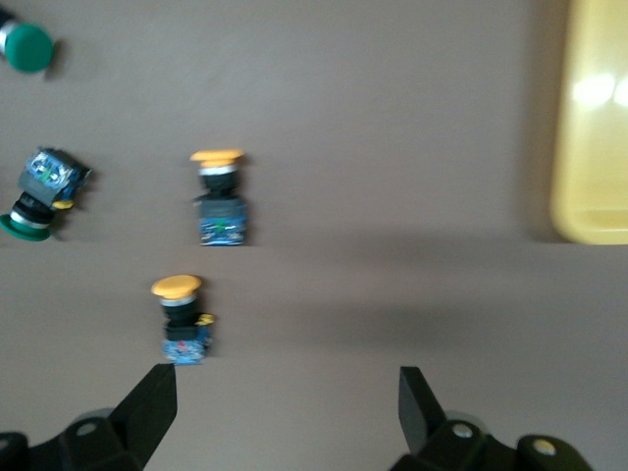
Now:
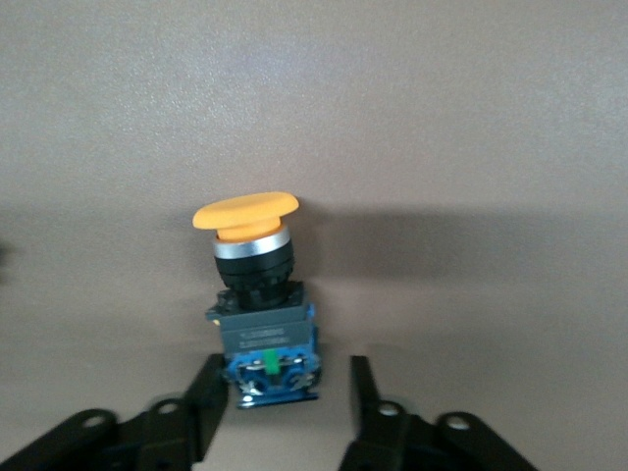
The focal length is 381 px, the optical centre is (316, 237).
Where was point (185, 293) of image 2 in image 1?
[183, 198]
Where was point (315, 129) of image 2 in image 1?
[245, 117]
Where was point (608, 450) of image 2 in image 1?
[402, 288]
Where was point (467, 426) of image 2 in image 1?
on the gripper
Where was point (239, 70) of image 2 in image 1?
[209, 89]
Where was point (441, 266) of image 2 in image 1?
[308, 186]
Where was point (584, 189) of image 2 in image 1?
[378, 148]
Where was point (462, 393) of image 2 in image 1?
[323, 255]
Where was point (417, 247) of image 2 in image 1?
[296, 176]
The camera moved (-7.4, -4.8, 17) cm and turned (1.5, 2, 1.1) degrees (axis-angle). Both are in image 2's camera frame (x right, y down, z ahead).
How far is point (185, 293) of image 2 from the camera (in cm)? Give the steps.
Match in image 1: (183, 198)
Lens distortion: small
Corrected for the turn = (183, 198) rotated by (-1.5, -2, -1.1) degrees = (168, 210)
Shift in y = 210 - 293 = -83 px
Pixels from centre = 210 - 237 = -27 px
Depth = (focal length × move down - pixels from centre × move ahead) / shift = (381 × (-4.8) - (-27) × 17) / (-83) = (-1828.8 - (-459)) / (-83) = -1369.8 / (-83) = 16.5 cm
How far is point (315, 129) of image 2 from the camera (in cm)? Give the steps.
Match in image 1: (245, 117)
Lens distortion: small
Corrected for the turn = (245, 117) rotated by (-1.5, -2, -1.1) degrees = (230, 129)
Shift in x = 230 - 315 = -85 px
Pixels from centre = 230 - 316 = -86 px
Depth = (focal length × move right - pixels from centre × move ahead) / shift = (381 × (-7.4) - (-86) × 17) / (-85) = (-2819.4 - (-1462)) / (-85) = -1357.4 / (-85) = 16.0 cm
